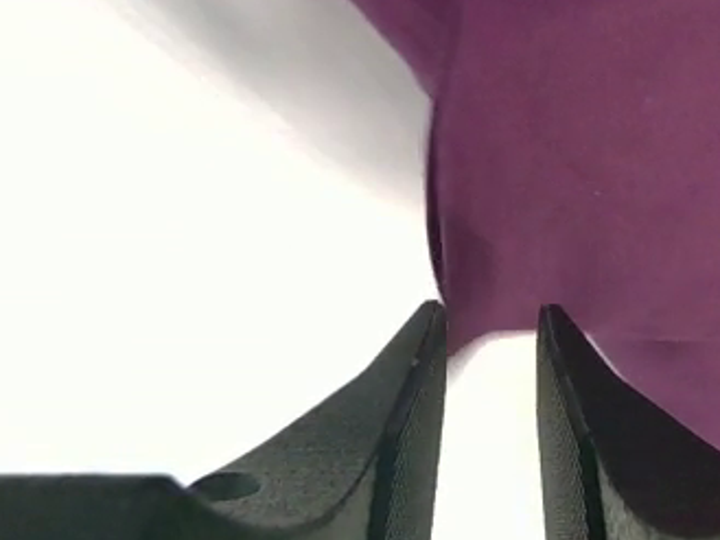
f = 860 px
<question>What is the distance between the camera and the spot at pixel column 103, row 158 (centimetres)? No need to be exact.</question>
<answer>21</answer>
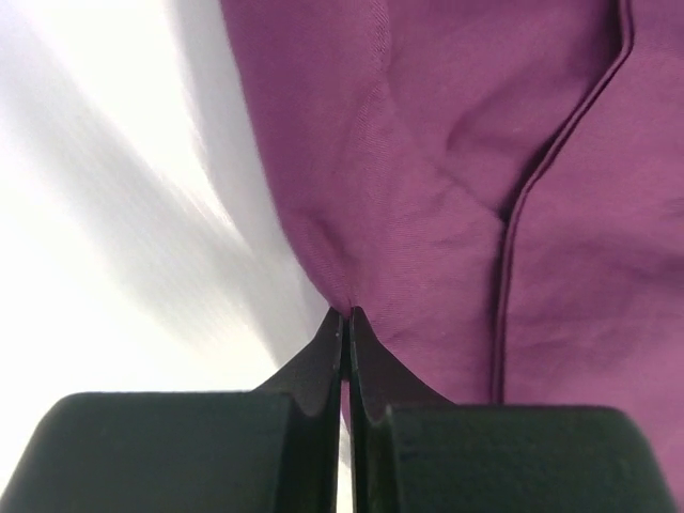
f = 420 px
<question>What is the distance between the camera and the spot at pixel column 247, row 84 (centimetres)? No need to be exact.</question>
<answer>13</answer>
